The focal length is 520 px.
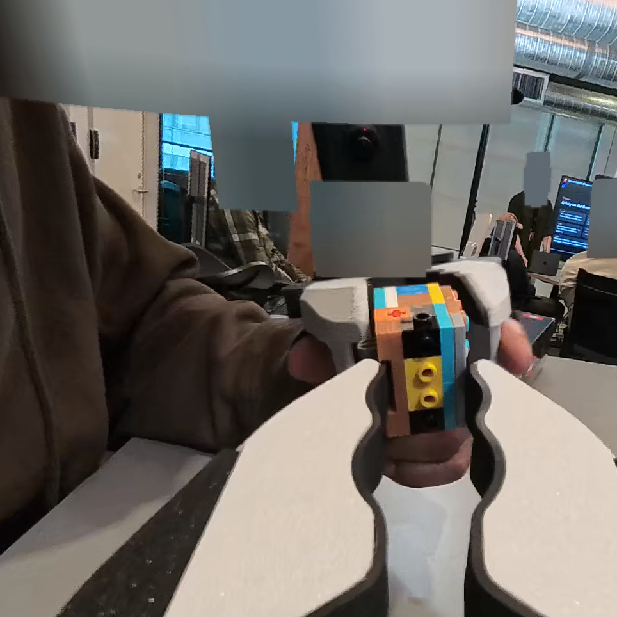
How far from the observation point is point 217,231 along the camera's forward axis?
224.2cm

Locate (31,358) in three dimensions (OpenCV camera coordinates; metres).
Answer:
(-0.131, 0.032, 0.298)

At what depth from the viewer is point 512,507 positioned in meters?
0.074

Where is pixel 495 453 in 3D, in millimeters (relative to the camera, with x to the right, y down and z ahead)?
(35, 27, 87)

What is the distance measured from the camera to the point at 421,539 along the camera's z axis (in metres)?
0.278

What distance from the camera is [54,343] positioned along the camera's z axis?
1.078ft

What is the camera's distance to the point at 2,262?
294 mm

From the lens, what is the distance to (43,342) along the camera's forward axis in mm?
323

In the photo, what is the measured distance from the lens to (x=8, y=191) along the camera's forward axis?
0.317 m

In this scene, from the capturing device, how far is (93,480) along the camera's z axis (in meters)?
0.330

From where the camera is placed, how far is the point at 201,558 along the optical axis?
0.243ft
